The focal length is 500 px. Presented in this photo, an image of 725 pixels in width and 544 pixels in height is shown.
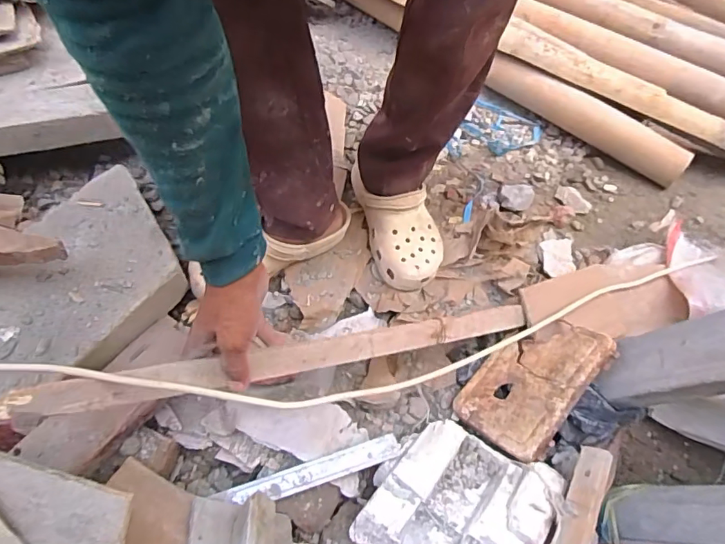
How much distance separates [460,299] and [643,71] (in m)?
0.68

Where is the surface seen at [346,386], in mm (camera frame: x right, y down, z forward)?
(-22, 155, 667)

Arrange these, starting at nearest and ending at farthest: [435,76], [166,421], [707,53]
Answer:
1. [435,76]
2. [166,421]
3. [707,53]

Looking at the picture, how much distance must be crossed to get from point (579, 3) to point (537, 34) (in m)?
0.24

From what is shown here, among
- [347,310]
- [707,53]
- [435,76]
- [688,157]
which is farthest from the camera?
[707,53]

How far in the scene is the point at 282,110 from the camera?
1.892 ft

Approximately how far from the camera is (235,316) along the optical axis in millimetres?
445

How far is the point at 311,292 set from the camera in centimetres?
72.9

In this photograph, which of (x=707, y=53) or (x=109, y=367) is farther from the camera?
(x=707, y=53)

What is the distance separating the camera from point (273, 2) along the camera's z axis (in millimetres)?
498

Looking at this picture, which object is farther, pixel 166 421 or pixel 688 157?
pixel 688 157

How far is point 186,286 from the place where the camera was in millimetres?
676

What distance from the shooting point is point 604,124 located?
93.1cm

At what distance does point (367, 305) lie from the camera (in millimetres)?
735

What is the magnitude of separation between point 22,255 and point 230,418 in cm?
30.2

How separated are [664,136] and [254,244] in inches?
31.73

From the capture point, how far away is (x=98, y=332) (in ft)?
1.91

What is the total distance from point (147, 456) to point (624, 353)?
578 mm

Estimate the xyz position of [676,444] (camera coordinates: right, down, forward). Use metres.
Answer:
(0.429, 0.237, 0.693)

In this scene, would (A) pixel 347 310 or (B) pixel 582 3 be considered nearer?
(A) pixel 347 310

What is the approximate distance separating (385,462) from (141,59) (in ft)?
1.57

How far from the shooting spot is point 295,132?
604 mm

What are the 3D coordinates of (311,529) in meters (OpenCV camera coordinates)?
(-0.058, 0.292, 0.556)
